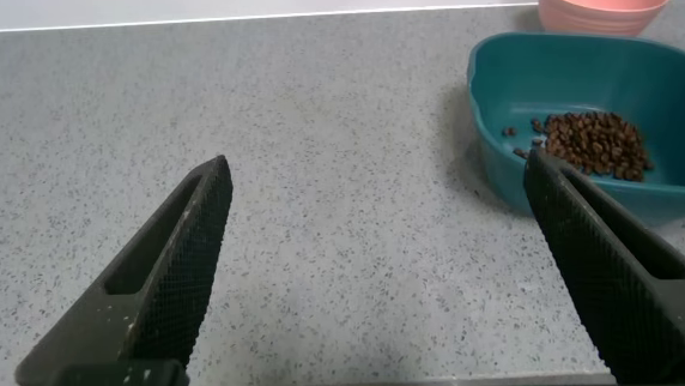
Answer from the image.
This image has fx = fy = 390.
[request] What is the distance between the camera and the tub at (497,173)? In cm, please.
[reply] It's roughly 30.1 cm from the lens.
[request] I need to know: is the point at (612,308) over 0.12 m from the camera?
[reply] nope
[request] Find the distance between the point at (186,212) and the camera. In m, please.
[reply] Depth: 0.092 m.
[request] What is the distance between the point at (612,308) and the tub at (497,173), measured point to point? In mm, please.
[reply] 235 mm
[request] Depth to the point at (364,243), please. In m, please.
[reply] The point at (364,243) sits about 0.308 m away.
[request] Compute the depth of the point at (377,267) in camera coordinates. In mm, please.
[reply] Somewhere near 293 mm.
